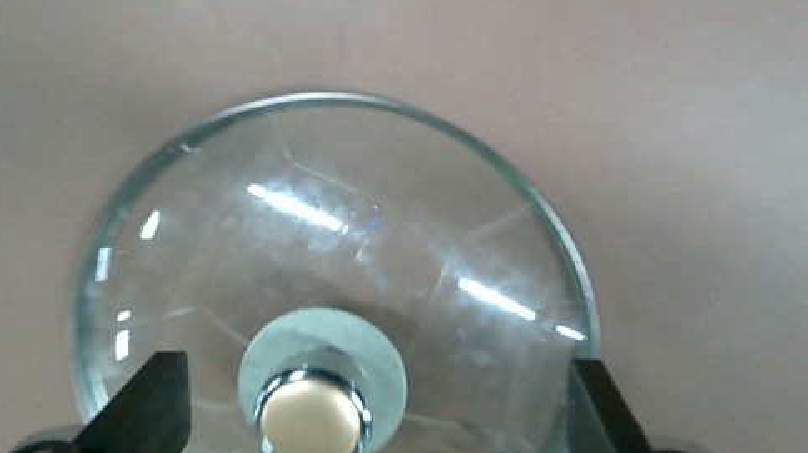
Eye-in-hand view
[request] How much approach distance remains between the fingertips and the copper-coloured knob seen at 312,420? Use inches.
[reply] 2.9 inches
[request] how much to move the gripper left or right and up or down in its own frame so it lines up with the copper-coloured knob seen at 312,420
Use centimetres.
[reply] left: 3.0 centimetres, down: 4.7 centimetres
